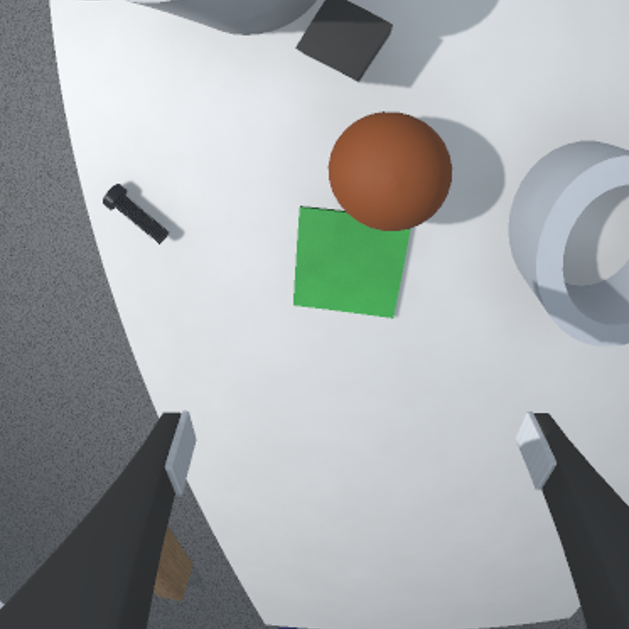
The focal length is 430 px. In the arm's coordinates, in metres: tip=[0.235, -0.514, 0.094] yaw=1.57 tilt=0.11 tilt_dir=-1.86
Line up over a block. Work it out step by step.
Block: at (344, 37)
Where the gripper would land: (370, 216)
Offset right in the image: about -0.015 m
Offset up in the image: about 0.092 m
Image right, in the arm's axes = (cos(yaw), sin(yaw)) = (cos(1.57), sin(1.57)) = (0.001, 1.000)
Image up, in the arm's axes = (-sin(yaw), cos(yaw)) = (-1.000, 0.001)
Move = offset right * image right + offset up * image up = -0.015 * (0.001, 1.000) + 0.092 * (-1.000, 0.001) = (-0.092, -0.015) m
Goal = tip + move = (0.235, -0.514) + (-0.092, -0.015) = (0.143, -0.529) m
Length of the move = sqrt((-0.092)^2 + (-0.015)^2) = 0.093 m
Lined up already (within 0.02 m)? 0.093 >= 0.02, so no
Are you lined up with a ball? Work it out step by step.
Ball: at (390, 171)
Where the gripper would land: (370, 216)
Offset right in the image: about 0.006 m
Offset up in the image: about 0.035 m
Image right, in the arm's axes = (cos(yaw), sin(yaw)) = (cos(1.57), sin(1.57)) = (0.001, 1.000)
Image up, in the arm's axes = (-sin(yaw), cos(yaw)) = (-1.000, 0.001)
Move = offset right * image right + offset up * image up = 0.006 * (0.001, 1.000) + 0.035 * (-1.000, 0.001) = (-0.035, 0.006) m
Goal = tip + move = (0.235, -0.514) + (-0.035, 0.006) = (0.200, -0.508) m
Length of the move = sqrt((-0.035)^2 + 0.006^2) = 0.036 m
Lined up (within 0.02 m)? 0.036 >= 0.02, so no
